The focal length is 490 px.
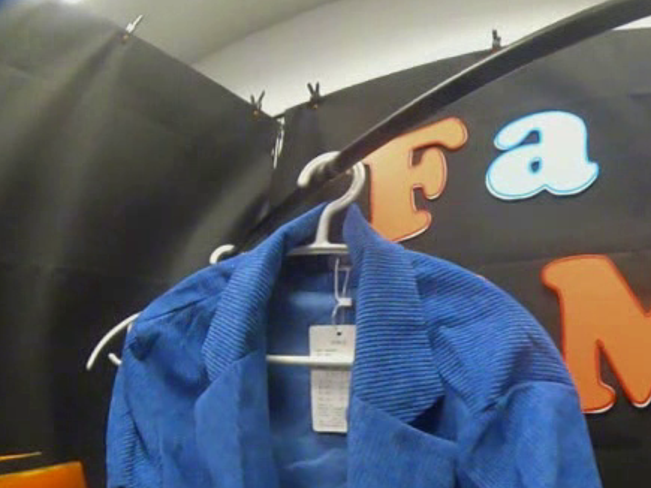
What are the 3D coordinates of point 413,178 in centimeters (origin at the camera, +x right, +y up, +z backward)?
(19.3, 16.8, -109.0)

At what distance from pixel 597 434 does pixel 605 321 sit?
0.232 m

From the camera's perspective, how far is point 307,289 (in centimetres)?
40.7

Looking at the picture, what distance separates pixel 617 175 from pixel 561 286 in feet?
0.929

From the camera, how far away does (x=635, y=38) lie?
94.2 cm

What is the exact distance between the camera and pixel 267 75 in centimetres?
212.8

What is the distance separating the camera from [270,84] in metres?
2.073

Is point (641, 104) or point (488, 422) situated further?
point (641, 104)

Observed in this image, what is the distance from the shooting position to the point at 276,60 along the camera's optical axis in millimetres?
2152

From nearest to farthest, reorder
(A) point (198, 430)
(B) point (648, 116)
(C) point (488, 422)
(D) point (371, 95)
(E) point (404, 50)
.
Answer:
(C) point (488, 422) → (A) point (198, 430) → (B) point (648, 116) → (D) point (371, 95) → (E) point (404, 50)

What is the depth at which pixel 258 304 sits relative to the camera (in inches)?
14.93

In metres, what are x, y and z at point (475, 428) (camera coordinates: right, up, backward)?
(0.096, -0.143, -0.292)

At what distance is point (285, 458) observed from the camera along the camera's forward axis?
0.380 meters

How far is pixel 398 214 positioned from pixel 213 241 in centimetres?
52.0

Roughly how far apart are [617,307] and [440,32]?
4.640 ft

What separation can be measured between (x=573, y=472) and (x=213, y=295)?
0.335m

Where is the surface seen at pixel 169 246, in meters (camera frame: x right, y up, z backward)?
(-0.447, 0.017, -1.306)

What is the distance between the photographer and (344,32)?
6.458 ft

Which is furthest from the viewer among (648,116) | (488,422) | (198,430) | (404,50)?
(404,50)

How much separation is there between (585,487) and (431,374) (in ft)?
0.486

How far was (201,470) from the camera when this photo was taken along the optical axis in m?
0.359

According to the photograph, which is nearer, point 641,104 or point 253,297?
point 253,297
